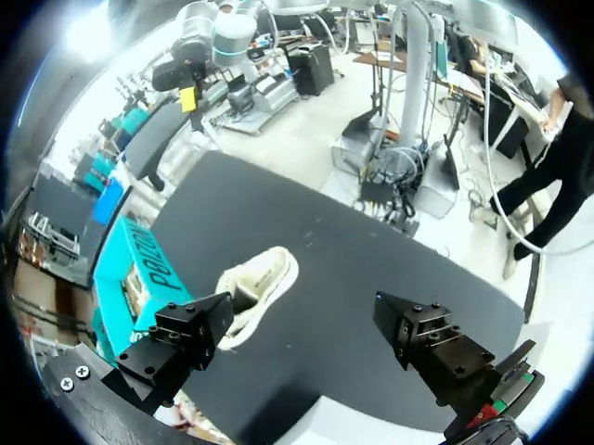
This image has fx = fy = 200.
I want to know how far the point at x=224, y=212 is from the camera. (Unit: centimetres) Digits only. 51.7
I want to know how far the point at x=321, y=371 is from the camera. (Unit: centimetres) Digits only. 31.2
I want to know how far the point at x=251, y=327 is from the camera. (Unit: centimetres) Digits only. 36.1
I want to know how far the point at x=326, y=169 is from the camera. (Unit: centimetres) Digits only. 140.2
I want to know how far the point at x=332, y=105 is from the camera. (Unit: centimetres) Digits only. 172.8
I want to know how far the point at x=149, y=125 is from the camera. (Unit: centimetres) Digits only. 123.2
